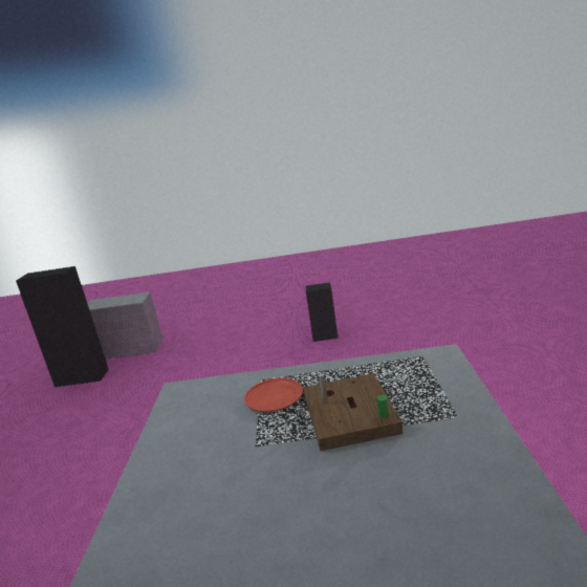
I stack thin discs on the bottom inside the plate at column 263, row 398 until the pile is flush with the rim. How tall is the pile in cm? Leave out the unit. 0.9
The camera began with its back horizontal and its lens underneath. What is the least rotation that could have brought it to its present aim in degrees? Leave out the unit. 70
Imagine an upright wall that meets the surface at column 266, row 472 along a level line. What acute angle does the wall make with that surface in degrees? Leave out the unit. 90
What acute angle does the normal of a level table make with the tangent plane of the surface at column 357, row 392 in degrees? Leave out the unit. 89
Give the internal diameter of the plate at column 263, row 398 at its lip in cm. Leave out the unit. 12.6
